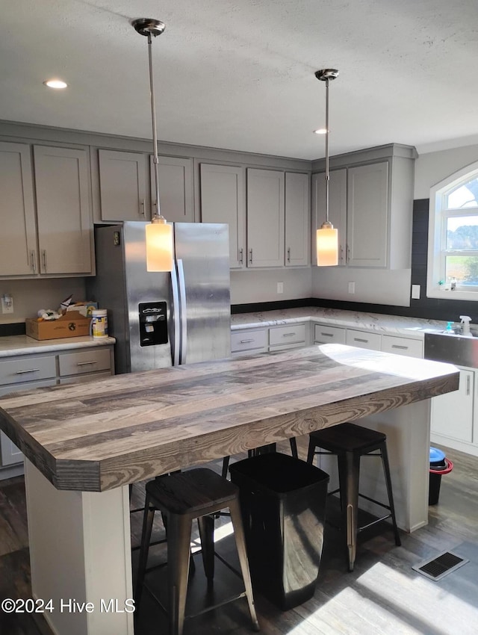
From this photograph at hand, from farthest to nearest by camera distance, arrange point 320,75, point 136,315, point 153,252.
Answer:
point 136,315, point 320,75, point 153,252

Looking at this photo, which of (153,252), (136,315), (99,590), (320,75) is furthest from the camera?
(136,315)

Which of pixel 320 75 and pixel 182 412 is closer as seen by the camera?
pixel 182 412

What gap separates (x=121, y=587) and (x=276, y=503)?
660mm

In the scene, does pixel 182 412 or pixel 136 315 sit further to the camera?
pixel 136 315

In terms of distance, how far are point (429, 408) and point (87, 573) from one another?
1835 millimetres

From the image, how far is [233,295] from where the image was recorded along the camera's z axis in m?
5.01

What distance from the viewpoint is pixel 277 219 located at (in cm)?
488

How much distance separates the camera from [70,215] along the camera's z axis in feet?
12.3

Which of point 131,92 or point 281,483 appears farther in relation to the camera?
point 131,92

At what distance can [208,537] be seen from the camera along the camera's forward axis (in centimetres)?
227

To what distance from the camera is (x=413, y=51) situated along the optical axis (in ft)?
7.42

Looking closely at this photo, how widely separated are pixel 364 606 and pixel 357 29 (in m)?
2.34

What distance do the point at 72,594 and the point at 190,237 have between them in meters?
2.58

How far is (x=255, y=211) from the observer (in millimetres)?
4715

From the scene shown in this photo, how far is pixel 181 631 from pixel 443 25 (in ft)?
8.11

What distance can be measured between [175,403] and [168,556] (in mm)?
547

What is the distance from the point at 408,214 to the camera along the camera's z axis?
4.50 meters

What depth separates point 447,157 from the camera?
424 cm

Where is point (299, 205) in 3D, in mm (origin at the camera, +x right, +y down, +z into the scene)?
(590, -1103, 5047)

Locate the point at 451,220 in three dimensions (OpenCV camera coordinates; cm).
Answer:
(179, -81, 433)

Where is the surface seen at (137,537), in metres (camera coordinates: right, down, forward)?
(-0.53, 1.16, 2.70)

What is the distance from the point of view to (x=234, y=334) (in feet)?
14.3
